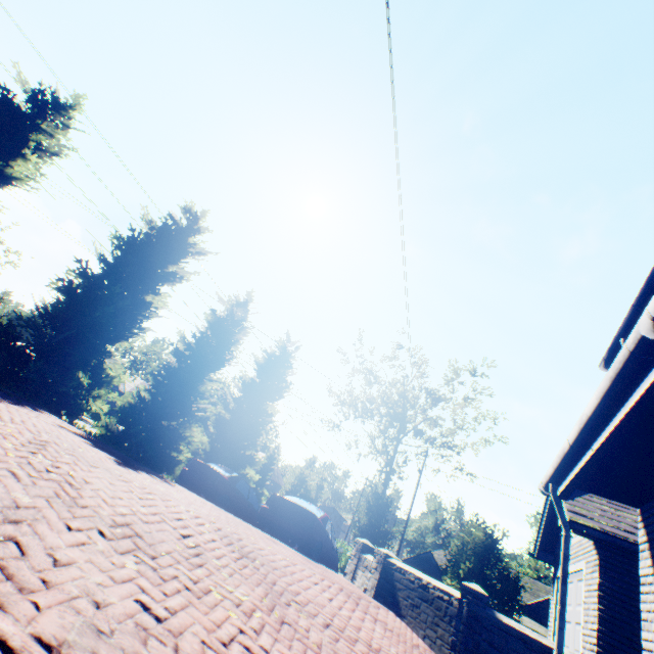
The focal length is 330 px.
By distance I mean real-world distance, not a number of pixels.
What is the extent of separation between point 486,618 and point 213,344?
15436 millimetres

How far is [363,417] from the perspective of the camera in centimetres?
3675

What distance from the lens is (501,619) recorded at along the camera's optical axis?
5109mm

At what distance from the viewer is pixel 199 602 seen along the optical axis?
264 cm

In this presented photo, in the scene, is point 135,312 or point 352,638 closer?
point 352,638

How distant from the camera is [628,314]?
6551 mm

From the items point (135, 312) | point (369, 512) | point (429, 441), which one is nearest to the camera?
point (135, 312)

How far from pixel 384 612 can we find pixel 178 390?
12.4 metres

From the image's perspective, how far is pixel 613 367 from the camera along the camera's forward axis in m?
3.18

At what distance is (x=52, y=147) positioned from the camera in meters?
10.7

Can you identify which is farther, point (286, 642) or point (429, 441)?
point (429, 441)

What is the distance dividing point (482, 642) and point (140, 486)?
19.1 feet

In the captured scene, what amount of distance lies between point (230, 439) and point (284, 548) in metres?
13.3

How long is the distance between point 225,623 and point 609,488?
642 cm

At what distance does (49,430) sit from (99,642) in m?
5.66

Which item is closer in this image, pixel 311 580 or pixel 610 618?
pixel 311 580

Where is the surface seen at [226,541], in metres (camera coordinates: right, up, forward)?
(-1.47, -3.12, 4.77)

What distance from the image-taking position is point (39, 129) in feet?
32.6

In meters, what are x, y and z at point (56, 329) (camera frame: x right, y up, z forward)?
(-9.69, -0.09, 11.73)

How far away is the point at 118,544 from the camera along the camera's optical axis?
2.81 m

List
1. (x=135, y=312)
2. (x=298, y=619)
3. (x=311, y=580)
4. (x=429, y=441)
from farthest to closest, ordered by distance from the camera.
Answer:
(x=429, y=441) > (x=135, y=312) > (x=311, y=580) > (x=298, y=619)

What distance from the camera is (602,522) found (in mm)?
7508

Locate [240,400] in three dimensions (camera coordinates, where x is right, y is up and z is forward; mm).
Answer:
(-5529, -4678, 20938)
